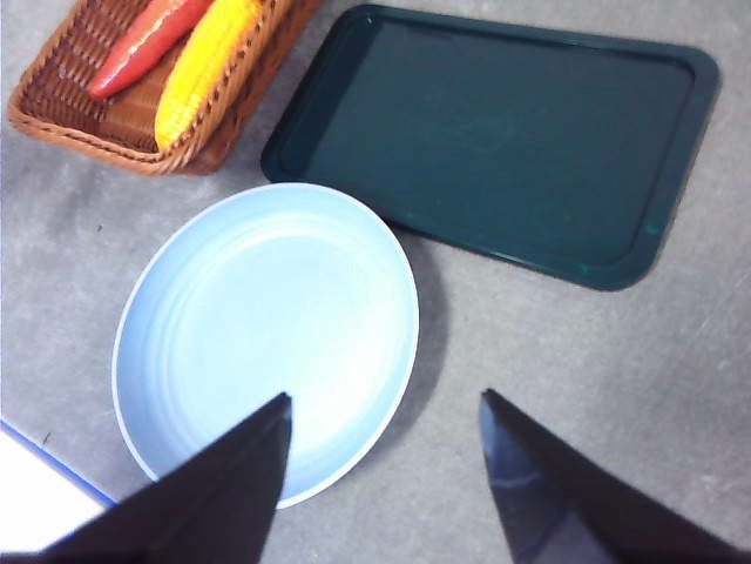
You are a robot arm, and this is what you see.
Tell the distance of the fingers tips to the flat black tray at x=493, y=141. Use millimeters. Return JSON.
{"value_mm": 250}
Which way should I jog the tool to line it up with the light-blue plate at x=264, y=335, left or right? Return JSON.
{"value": "left"}
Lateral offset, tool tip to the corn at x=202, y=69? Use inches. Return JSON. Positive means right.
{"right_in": -4.8}
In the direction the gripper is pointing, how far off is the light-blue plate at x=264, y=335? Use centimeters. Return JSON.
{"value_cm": 19.7}
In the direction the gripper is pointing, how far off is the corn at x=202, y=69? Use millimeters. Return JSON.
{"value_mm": 274}
